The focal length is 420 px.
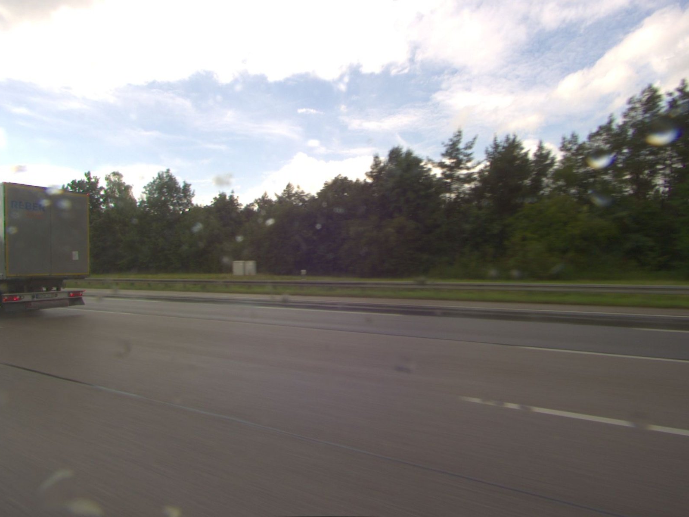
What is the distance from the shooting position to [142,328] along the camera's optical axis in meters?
10.1

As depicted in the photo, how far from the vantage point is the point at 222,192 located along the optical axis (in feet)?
177

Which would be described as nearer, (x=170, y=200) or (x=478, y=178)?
(x=478, y=178)

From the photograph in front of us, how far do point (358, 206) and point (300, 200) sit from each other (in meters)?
6.36

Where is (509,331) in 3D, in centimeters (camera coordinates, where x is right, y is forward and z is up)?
(384, 1001, -164)

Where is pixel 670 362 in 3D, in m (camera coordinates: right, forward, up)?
(5.13, 6.87, -1.57)

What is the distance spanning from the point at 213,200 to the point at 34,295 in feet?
141

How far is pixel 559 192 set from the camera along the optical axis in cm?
3726

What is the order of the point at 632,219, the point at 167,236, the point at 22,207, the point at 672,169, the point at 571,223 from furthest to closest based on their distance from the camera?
the point at 167,236, the point at 672,169, the point at 632,219, the point at 571,223, the point at 22,207

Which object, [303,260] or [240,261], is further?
[303,260]

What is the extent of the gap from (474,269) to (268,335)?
2325cm

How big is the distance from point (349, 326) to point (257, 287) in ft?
67.2

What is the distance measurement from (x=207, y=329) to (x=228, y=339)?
160 centimetres

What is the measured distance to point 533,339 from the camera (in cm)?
899

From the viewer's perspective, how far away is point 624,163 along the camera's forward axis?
1327 inches

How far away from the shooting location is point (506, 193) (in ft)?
112

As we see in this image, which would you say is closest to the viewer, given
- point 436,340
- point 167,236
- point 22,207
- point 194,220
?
point 436,340

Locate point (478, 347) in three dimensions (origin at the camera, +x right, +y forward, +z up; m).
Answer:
(2.46, 7.89, -1.59)

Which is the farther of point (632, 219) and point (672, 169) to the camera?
point (672, 169)

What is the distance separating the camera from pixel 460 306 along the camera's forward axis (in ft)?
53.0

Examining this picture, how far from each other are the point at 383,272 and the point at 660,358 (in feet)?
88.3

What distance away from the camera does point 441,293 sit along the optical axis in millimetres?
20305

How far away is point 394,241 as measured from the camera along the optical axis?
3142 centimetres
